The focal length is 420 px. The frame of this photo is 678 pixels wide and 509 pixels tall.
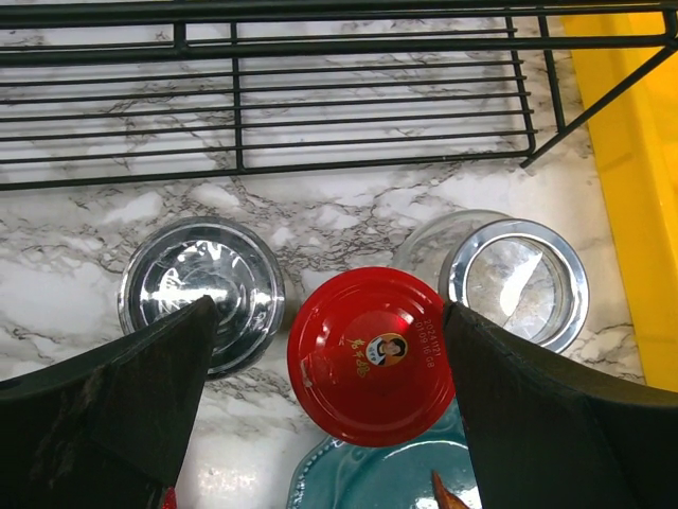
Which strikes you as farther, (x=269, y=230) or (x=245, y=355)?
(x=269, y=230)

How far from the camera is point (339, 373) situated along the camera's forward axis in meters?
0.15

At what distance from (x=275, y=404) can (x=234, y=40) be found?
0.874 ft

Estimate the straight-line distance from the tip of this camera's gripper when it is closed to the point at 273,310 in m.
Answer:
0.02

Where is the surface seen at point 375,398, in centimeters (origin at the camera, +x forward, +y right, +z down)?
(14.9, 1.2, 5.0)

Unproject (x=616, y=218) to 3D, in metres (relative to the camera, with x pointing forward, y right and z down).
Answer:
(0.299, 0.199, -0.030)

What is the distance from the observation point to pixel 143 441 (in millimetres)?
99

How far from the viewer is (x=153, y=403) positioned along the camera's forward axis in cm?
10.4

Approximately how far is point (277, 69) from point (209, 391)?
237 mm

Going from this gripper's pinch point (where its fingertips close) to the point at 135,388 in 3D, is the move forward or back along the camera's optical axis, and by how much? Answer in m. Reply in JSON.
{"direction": "back", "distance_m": 0.054}

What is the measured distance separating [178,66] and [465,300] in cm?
26.8

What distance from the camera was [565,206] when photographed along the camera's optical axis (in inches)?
12.25

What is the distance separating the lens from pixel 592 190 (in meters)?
0.31

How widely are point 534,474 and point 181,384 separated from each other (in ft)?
0.31

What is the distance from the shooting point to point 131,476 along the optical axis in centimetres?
9.4

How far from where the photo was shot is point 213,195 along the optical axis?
0.967ft

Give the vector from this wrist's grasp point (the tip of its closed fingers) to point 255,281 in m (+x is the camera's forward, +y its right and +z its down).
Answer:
(0.008, -0.026, -0.010)

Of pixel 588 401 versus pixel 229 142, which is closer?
pixel 588 401

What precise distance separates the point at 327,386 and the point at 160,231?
8.6 centimetres

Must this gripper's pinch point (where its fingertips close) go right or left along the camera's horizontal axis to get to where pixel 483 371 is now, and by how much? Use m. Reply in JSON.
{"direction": "right", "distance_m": 0.044}

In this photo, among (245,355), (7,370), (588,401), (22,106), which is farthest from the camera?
(22,106)

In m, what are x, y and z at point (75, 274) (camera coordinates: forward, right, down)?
(0.280, -0.182, 0.010)

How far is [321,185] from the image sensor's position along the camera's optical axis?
11.86 inches

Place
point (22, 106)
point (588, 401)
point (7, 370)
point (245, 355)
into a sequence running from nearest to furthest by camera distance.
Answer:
point (588, 401) < point (245, 355) < point (7, 370) < point (22, 106)

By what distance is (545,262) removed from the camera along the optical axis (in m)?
0.20

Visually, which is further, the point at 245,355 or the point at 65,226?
the point at 65,226

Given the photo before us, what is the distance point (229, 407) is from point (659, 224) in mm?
297
